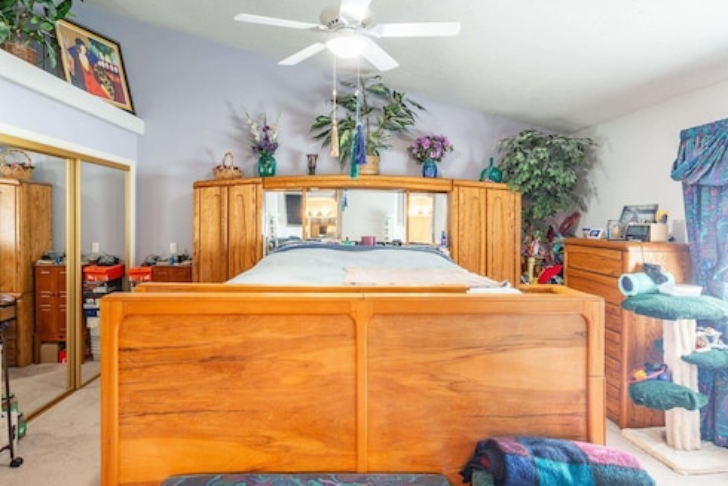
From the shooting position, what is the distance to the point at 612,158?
12.1 ft

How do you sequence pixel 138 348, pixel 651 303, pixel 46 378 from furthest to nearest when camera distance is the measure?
pixel 46 378 > pixel 651 303 > pixel 138 348

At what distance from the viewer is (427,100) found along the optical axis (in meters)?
4.50

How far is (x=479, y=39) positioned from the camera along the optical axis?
2.76 metres

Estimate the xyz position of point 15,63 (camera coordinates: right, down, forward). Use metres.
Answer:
(-2.23, -1.15, 2.64)

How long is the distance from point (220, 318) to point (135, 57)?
421 centimetres

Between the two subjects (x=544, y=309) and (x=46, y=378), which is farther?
(x=46, y=378)

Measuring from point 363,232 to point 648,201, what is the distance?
2463mm

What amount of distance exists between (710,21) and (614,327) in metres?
1.91

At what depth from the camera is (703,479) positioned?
2.35 metres

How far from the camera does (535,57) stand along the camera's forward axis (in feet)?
9.31

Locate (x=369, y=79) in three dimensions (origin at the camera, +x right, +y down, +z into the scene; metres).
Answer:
(0.06, -1.72, 4.29)

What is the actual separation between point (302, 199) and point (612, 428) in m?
3.14

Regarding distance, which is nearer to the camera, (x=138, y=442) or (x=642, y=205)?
(x=138, y=442)

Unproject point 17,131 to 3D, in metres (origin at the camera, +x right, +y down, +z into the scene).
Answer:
(-2.27, -0.74, 2.74)

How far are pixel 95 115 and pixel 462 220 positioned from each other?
3.45 metres

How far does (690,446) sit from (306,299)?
259 centimetres

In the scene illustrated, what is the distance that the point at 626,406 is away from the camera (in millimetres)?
2845

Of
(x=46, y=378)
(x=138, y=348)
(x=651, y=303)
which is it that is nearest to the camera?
(x=138, y=348)

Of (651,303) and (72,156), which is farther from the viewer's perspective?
(72,156)

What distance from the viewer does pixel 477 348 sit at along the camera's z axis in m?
1.48

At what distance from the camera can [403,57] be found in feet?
11.2

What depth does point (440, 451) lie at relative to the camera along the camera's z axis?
58.8 inches
